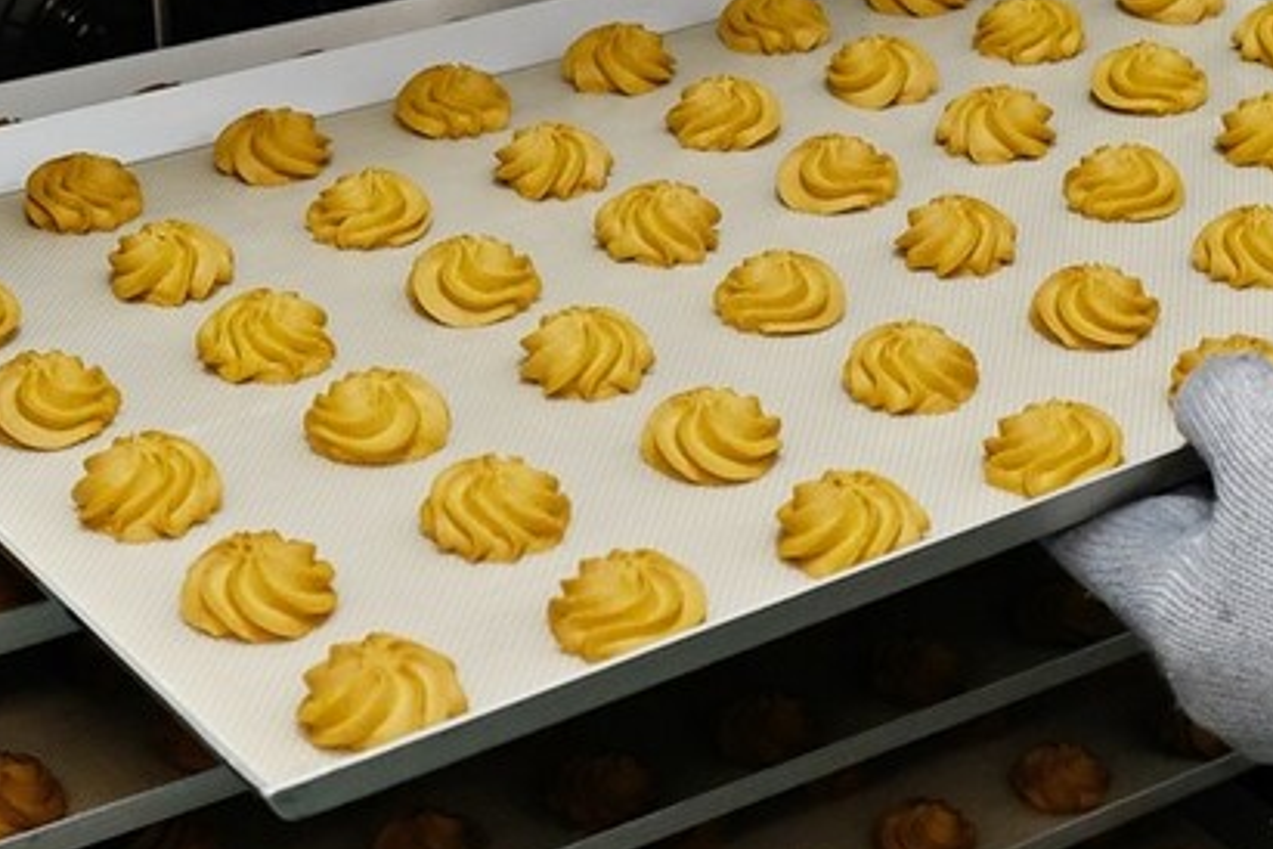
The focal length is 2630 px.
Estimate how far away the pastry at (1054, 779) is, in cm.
108.0
